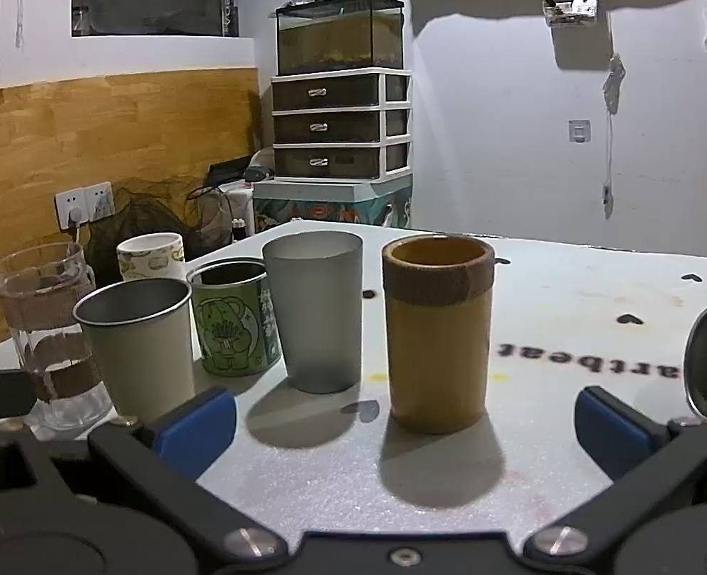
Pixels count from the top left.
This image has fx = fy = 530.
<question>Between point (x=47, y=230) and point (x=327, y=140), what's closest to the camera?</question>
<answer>point (x=47, y=230)</answer>
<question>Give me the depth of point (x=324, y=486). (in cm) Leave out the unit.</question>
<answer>29.9</answer>
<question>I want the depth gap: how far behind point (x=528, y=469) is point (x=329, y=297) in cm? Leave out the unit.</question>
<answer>7.5</answer>
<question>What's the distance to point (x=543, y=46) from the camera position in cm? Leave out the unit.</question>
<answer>113.8</answer>
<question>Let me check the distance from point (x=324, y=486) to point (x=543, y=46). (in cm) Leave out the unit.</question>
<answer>119.6</answer>
